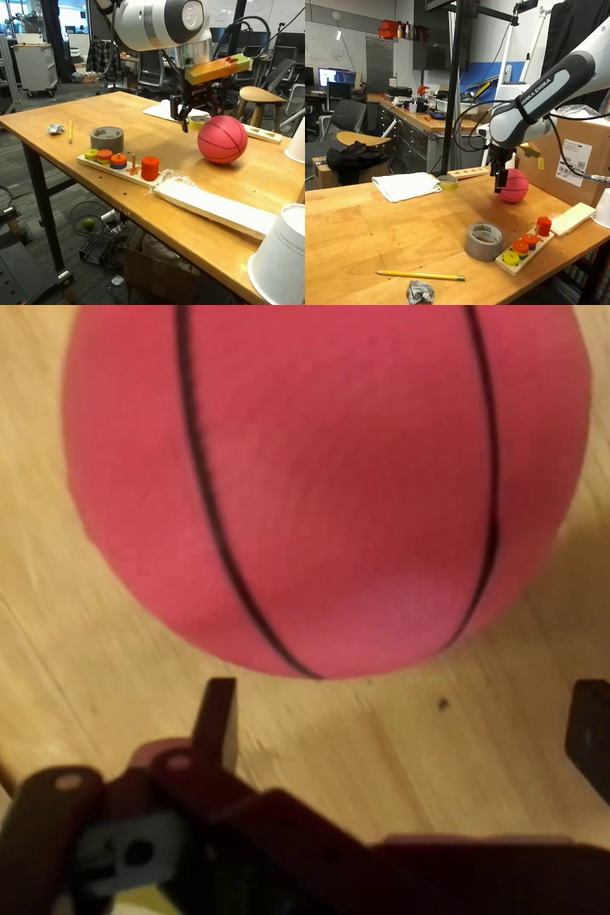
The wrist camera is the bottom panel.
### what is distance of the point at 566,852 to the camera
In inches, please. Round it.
4 in.

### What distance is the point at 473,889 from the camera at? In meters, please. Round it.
0.09 m.

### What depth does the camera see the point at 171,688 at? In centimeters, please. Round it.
25 cm.

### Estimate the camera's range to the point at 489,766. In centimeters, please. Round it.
23 cm.

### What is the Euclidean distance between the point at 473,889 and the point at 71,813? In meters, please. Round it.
0.06 m.

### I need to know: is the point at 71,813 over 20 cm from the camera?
Nope.

